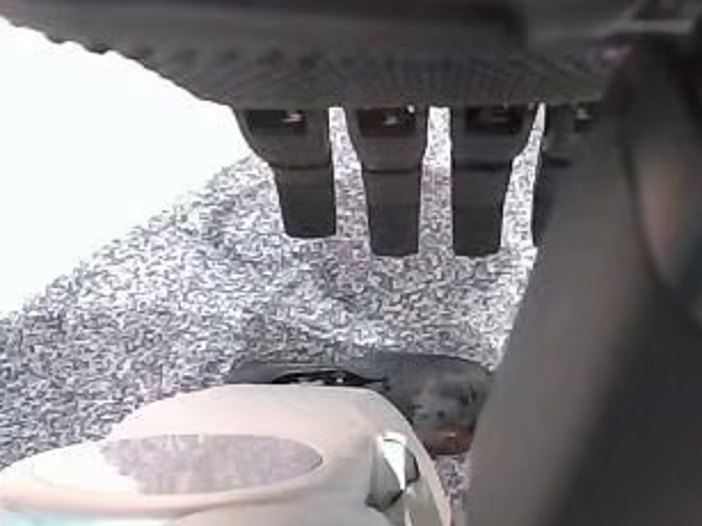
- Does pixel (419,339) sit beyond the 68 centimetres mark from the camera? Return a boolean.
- false
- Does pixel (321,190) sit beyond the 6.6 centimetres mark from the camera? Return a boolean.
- true
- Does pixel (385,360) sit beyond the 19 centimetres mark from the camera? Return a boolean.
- true
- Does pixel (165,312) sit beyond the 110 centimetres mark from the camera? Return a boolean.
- false
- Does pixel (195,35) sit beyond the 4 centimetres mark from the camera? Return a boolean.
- true
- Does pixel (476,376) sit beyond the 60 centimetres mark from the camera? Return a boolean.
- false
